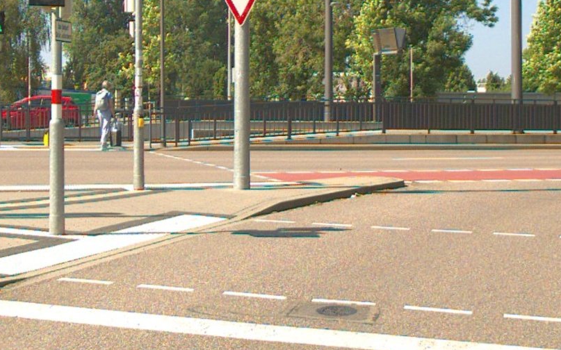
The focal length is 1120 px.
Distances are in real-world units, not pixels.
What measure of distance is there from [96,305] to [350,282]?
229 cm

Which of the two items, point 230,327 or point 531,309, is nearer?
point 230,327

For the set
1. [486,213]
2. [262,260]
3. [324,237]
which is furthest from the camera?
[486,213]

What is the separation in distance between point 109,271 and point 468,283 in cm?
304

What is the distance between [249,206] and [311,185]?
3174 mm

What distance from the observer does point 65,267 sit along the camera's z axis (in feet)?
32.1

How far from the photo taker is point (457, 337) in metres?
7.44

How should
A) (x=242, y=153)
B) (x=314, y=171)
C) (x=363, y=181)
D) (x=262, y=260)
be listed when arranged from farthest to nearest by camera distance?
(x=242, y=153) > (x=314, y=171) > (x=363, y=181) > (x=262, y=260)

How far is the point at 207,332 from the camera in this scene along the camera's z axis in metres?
7.31

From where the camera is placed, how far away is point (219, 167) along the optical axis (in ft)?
71.5

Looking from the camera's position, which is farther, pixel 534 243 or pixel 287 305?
pixel 534 243

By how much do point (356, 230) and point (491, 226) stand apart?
5.83ft

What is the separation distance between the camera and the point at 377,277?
977 cm

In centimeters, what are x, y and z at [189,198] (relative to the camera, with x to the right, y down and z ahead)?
(-129, 31, 1584)

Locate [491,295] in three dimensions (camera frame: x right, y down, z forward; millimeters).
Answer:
(1653, 901, 9081)

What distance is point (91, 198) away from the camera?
15884 mm

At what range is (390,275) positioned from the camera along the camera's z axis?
9778 mm

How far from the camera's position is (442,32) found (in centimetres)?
7982

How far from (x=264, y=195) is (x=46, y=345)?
31.6 ft

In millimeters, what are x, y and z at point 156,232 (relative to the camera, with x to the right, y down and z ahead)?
(-1378, 603, 12405)

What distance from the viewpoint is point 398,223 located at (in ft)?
45.4

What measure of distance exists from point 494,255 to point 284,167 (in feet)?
36.5
